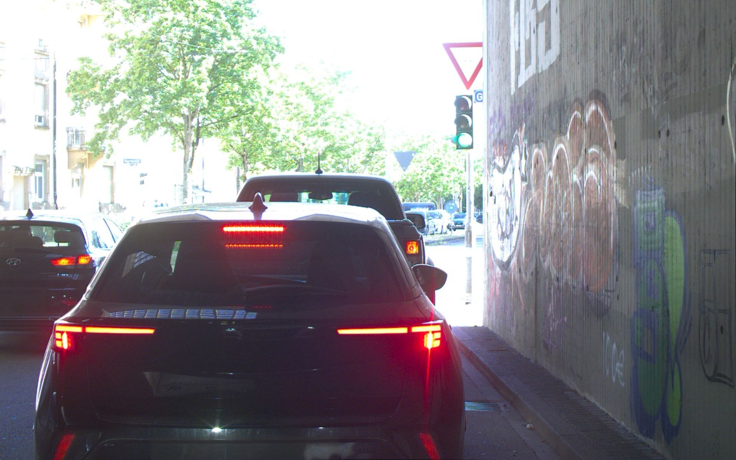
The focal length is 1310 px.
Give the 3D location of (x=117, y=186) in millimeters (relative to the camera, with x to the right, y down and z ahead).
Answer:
(-12625, -1985, 66736)

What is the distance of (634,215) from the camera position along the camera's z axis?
27.4ft

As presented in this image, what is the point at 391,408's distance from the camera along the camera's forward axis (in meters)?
5.07

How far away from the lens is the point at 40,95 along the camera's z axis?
191 feet

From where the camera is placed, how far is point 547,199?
38.7 ft

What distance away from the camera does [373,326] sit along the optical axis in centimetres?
509

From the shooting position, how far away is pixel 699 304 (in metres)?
6.86

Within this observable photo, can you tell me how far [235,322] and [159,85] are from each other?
165 feet

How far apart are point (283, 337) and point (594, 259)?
5.12 m

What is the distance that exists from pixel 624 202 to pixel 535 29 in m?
4.27

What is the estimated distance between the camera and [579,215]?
10351 millimetres

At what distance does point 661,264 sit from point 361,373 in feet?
10.4

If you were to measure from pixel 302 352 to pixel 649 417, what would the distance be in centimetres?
359

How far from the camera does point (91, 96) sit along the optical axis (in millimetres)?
55130

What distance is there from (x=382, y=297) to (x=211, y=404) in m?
0.80

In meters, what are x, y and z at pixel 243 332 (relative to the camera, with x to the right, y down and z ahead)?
(-0.46, 0.41, 5.00)

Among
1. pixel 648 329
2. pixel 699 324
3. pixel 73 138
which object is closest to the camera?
pixel 699 324

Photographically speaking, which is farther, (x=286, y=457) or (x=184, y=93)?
(x=184, y=93)

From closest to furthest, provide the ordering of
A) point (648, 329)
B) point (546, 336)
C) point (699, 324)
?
1. point (699, 324)
2. point (648, 329)
3. point (546, 336)

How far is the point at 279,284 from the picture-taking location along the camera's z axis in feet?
16.9

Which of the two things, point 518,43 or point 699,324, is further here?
point 518,43

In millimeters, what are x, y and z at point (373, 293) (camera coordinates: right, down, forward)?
(31, 268, 5216)

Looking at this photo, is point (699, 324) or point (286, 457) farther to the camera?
point (699, 324)
